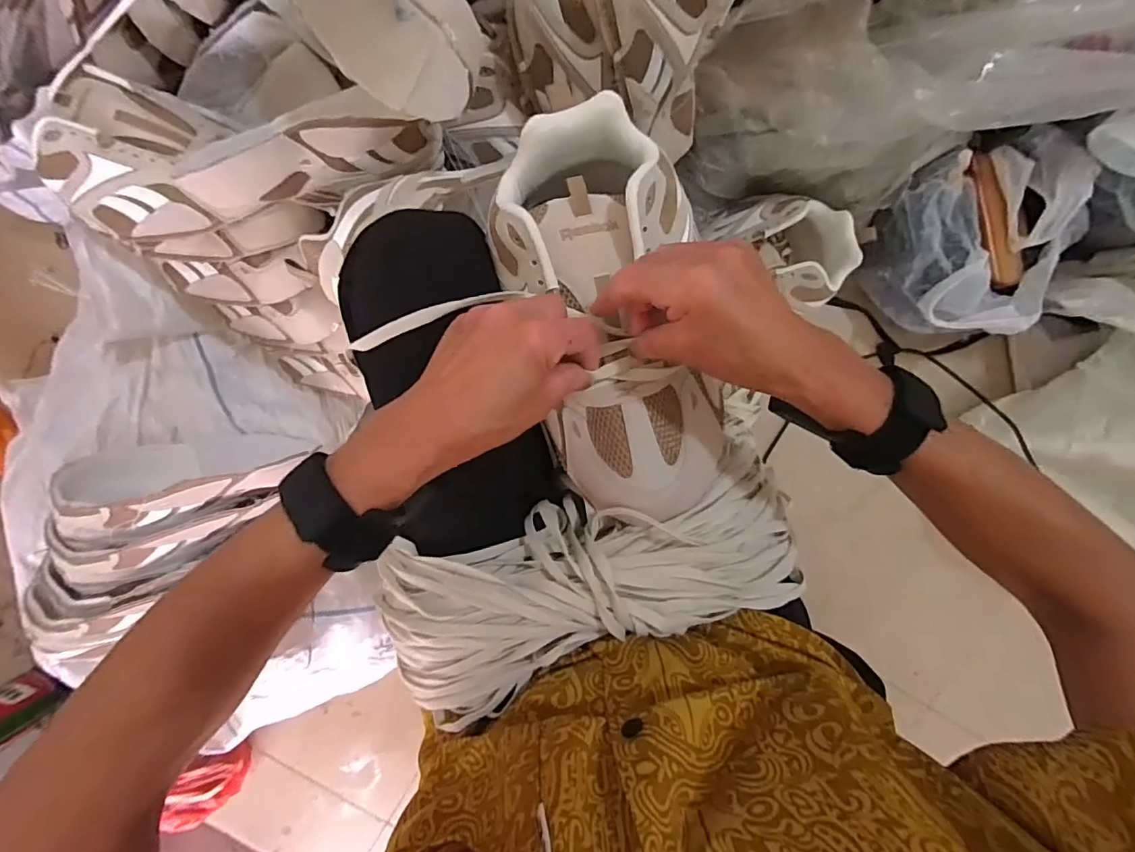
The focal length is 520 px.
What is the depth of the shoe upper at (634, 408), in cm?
34.3
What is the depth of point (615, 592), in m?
0.325
